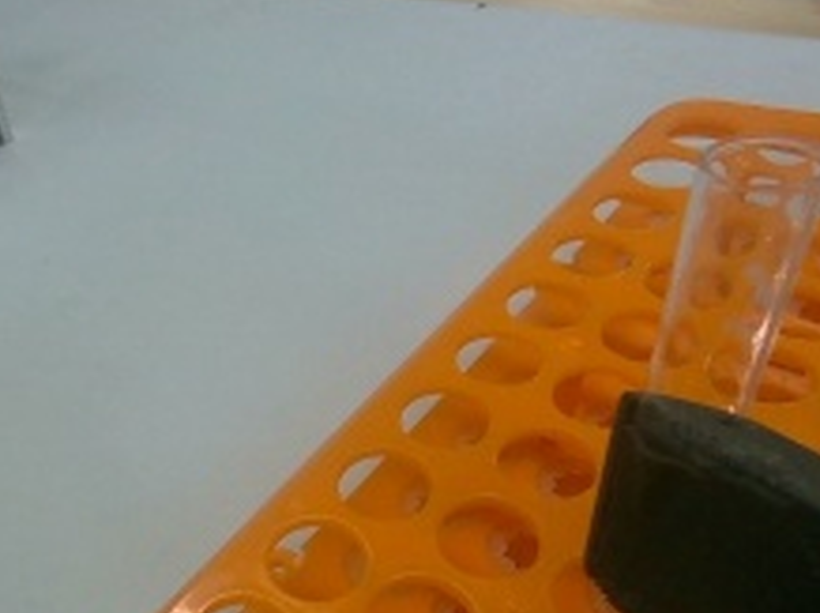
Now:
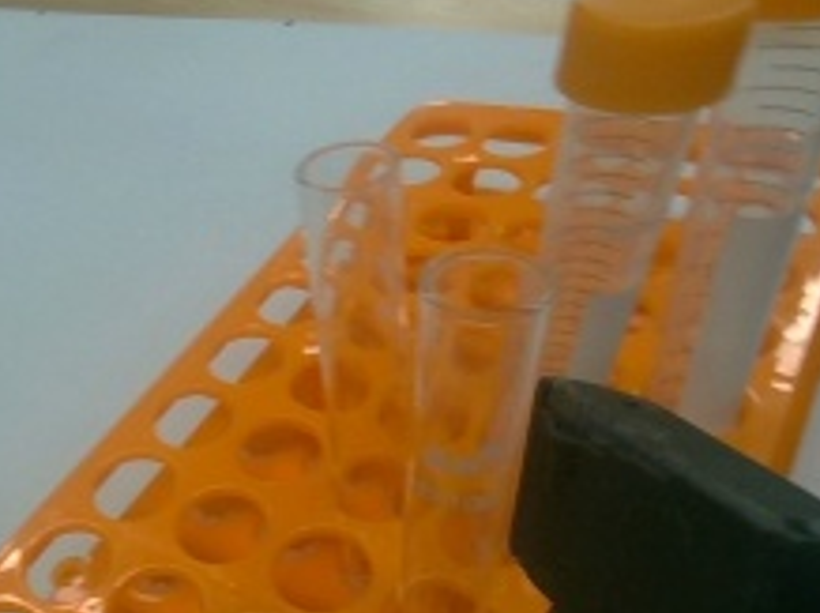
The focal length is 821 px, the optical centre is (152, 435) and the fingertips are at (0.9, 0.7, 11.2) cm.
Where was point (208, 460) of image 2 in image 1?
[466, 465]
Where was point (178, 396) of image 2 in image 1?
[424, 393]
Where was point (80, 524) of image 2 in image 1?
[327, 519]
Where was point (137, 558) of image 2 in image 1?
[395, 562]
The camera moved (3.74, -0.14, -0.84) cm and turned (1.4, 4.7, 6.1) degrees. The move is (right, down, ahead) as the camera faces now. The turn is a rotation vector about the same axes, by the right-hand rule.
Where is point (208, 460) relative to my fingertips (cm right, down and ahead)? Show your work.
In image 1: (466, 465)
Lens distortion: small
Corrected for the turn = (466, 465) rotated by (-1.4, -4.7, -6.1) degrees = (394, 455)
Shift in x = 394 - 208 = 186 px
Pixels from centre = 394 - 152 = 242 px
Depth = (focal length * move right - pixels from centre * move ahead) / shift = (821 * 3.74 - 242 * (-0.84)) / 186 = (3070.54 - (-203.28)) / 186 = 3273.82 / 186 = 17.6 cm
Right of the camera = (x - centre x) * depth / focal length = (208 - 152) * 17.6 / 821 = 1.2 cm
Down from the camera = (y - centre y) * depth / focal length = (460 - 435) * 17.6 / 821 = 0.5 cm
Offset = (right, down, depth) - fingertips = (1.2, 0.5, 17.6) - (0.9, 0.7, 11.2) = (0.3, -0.2, 6.4) cm
Between the fingers? no
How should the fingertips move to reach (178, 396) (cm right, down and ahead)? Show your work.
In image 1: (424, 393)
Lens distortion: small
Corrected for the turn = (424, 393) rotated by (-1.4, -4.7, -6.1) degrees = (346, 389)
Shift in x = 346 - 178 = 168 px
Pixels from centre = 346 - 152 = 194 px
Depth = (focal length * move right - pixels from centre * move ahead) / shift = (821 * 3.74 - 194 * (-0.84)) / 168 = (3070.54 - (-162.96)) / 168 = 3233.5 / 168 = 19.2 cm
Right of the camera = (x - centre x) * depth / focal length = (178 - 152) * 19.2 / 821 = 0.6 cm
Down from the camera = (y - centre y) * depth / focal length = (396 - 435) * 19.2 / 821 = -0.9 cm
Offset = (right, down, depth) - fingertips = (0.6, -0.9, 19.2) - (0.9, 0.7, 11.2) = (-0.3, -1.6, 8.0) cm
Between the fingers? no
